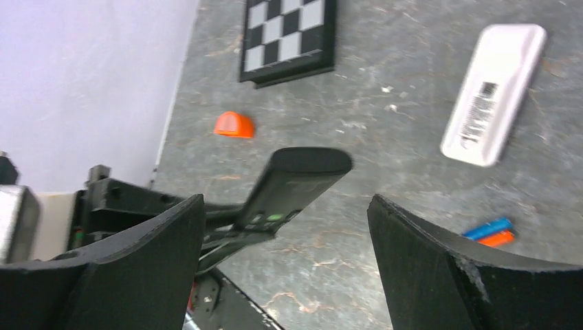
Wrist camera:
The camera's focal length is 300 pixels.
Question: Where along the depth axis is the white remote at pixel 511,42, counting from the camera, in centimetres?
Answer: approximately 26.7 centimetres

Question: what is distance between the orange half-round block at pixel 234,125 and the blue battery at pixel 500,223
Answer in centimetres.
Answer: approximately 37.5 centimetres

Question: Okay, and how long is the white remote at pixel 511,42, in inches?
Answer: approximately 5.2 inches

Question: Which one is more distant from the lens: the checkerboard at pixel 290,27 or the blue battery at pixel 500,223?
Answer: the checkerboard

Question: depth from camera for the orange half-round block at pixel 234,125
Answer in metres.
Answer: approximately 0.485 metres

